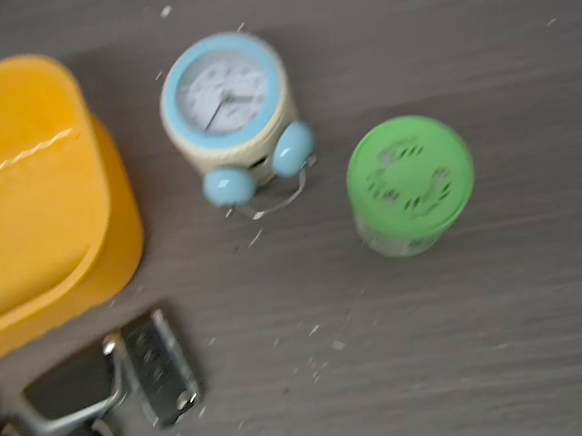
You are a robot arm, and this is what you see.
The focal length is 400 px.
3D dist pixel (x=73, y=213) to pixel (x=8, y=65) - 100 mm
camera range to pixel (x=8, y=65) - 286 mm
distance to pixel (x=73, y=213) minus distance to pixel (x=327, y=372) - 71 mm
